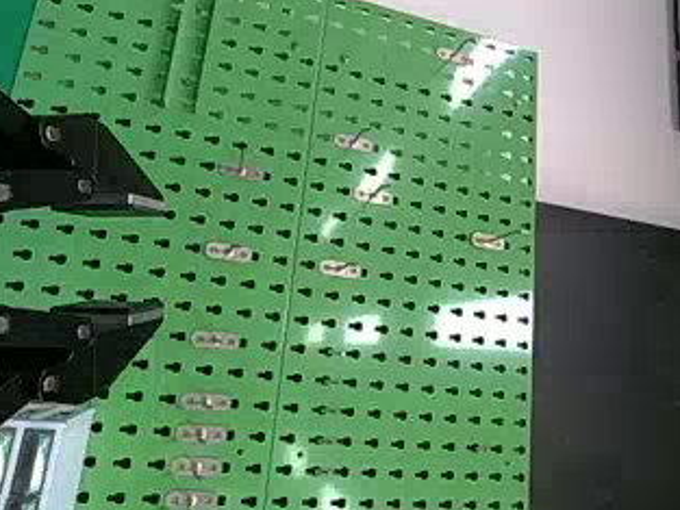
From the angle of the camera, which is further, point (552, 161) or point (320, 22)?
point (552, 161)

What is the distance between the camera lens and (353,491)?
31.27 inches

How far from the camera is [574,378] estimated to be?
3.292ft

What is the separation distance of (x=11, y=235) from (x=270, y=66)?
1.727 ft

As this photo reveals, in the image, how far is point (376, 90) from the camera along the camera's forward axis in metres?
0.94

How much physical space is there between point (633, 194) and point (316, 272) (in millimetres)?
911

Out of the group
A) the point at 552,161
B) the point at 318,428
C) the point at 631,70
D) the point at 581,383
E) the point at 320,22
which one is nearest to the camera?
the point at 318,428

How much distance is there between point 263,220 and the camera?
0.84 m

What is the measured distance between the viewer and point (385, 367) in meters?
0.84

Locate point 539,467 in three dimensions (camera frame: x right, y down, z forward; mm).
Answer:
(414, 440, 950)

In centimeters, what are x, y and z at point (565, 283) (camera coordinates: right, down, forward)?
(50.7, 6.4, 103.5)

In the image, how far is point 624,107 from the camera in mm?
1259

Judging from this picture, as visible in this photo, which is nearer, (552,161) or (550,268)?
(550,268)

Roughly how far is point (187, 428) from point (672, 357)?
1082 mm

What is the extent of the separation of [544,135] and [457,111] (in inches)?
12.89

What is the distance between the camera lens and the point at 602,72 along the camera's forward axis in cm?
126.3

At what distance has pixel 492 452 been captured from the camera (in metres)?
0.87

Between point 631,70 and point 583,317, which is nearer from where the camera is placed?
point 583,317

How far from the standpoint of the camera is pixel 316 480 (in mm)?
782

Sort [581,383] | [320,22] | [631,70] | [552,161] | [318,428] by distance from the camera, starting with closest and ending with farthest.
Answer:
[318,428] < [320,22] < [581,383] < [552,161] < [631,70]

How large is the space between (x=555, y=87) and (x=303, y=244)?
2.742ft

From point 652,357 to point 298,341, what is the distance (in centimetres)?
84.4

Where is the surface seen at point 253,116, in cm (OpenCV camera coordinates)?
(-15.9, -25.6, 86.9)
